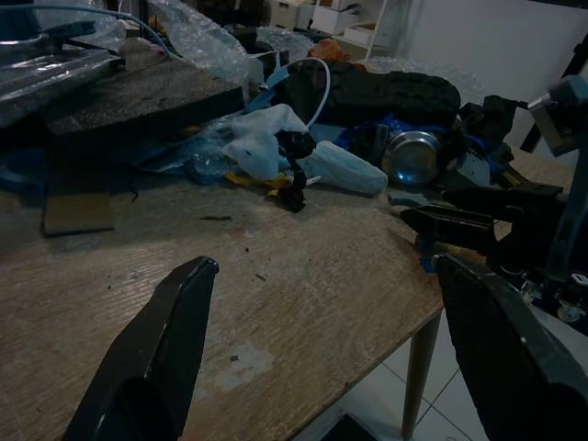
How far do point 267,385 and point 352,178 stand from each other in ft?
0.730

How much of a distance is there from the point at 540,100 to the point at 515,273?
12.1 centimetres

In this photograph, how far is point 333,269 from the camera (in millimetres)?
264

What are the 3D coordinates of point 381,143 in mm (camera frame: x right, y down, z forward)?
(86, -78, 389)

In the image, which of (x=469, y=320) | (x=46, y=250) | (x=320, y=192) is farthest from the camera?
(x=320, y=192)

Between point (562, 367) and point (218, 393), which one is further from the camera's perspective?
point (218, 393)

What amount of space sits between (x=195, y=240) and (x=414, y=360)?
2.027 ft

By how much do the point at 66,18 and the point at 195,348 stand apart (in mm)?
354

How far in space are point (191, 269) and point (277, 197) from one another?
9.28 inches

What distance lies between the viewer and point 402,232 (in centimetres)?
32.5

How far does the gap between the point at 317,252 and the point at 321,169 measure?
0.102 m

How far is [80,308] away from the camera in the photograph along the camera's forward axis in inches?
7.67

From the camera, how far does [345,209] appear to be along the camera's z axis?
13.33 inches

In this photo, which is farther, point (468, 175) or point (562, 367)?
point (468, 175)

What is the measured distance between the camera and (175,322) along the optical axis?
0.078m

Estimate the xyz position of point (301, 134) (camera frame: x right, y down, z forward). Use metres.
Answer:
(0.003, -0.079, 0.353)

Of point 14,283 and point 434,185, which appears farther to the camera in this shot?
point 434,185

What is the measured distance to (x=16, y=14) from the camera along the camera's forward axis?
0.304 m

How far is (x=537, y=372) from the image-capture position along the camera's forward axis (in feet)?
0.219

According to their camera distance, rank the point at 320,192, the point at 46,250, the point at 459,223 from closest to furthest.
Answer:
1. the point at 46,250
2. the point at 459,223
3. the point at 320,192

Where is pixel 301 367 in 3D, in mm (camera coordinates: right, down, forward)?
(2, 76, 192)

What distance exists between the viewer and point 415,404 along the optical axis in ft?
2.581

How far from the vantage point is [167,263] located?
0.236 metres
